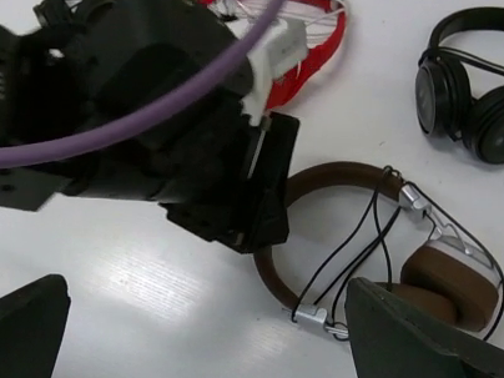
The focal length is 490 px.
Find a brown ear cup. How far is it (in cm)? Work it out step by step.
Location: (432, 271)
Edge pixels: (412, 256), (491, 316)
Span in pixels = sqrt((491 - 412)^2 + (316 - 256)^2) = 99 px
Real span: about 6.9 cm
Distance = focal length * real span / span in pixels = 490 * 6.9 / 99 = 34.2 cm
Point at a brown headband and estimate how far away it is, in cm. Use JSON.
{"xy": [313, 179], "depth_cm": 45.9}
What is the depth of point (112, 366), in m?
0.462
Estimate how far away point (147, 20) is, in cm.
19.8
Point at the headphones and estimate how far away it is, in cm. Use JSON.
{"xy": [502, 125], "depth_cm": 40.8}
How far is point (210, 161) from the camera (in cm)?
28.4
